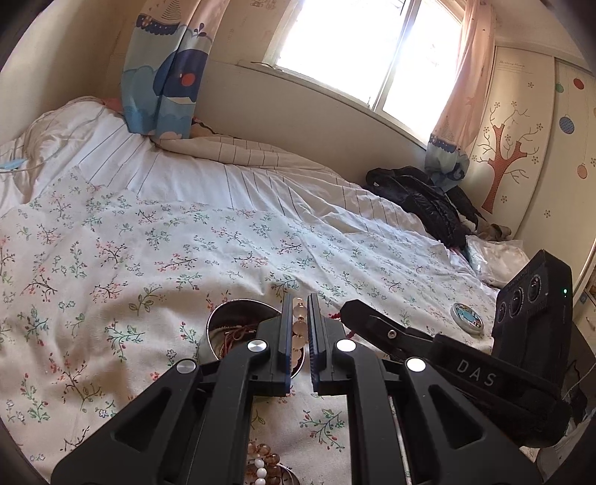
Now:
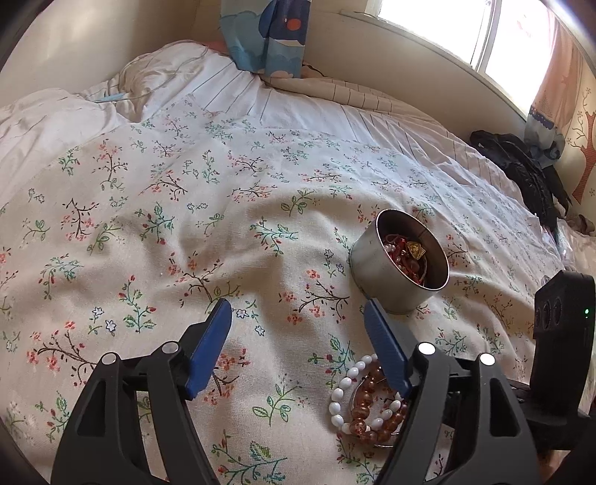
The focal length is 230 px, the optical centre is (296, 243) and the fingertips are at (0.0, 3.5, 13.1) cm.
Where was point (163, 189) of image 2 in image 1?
[37, 290]
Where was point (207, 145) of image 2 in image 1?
[76, 235]
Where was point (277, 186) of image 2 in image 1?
[128, 283]
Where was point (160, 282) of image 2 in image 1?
[47, 380]
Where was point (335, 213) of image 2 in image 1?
[184, 306]
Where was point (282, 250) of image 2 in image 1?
[126, 355]
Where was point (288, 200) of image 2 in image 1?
[135, 300]
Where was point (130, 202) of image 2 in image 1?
[15, 303]
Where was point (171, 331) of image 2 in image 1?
[61, 424]
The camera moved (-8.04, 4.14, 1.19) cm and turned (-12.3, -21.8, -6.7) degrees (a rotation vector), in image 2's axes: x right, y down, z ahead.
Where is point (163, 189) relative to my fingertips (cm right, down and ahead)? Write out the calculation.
In image 1: (37, 290)
Lens distortion: too large to triangulate
Depth by eye: about 20.8 cm
Right of the camera: about -13.9 cm
Down from the camera: about -5.6 cm
Offset = (right, down, depth) - fingertips = (-13.9, -5.6, 20.8) - (0.0, 3.5, 13.1) = (-13.9, -9.1, 7.7) cm
Between the fingers? no
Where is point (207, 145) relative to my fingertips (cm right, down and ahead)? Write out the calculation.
In image 1: (76, 235)
Lens distortion: too large to triangulate
Depth by eye: about 28.8 cm
Right of the camera: about -12.5 cm
Down from the camera: about -13.8 cm
Offset = (right, down, depth) - fingertips = (-12.5, -13.8, 28.8) - (0.0, 3.5, 13.1) = (-12.5, -17.3, 15.7) cm
Between the fingers? no
